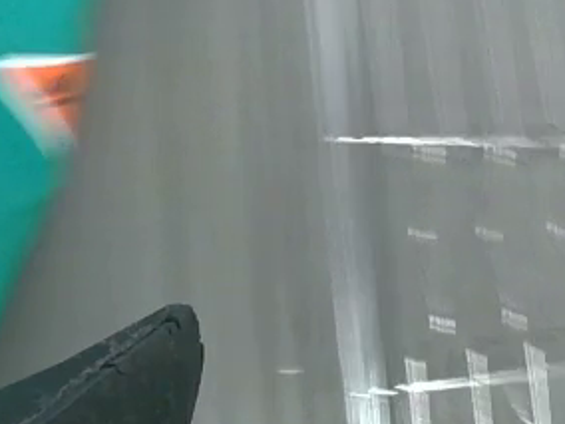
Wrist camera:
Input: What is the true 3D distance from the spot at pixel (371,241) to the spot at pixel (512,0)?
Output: around 6.3 inches
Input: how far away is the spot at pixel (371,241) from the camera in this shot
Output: around 14.1 inches
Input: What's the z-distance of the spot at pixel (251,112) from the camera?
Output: around 14.1 inches
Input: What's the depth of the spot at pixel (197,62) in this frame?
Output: around 14.0 inches
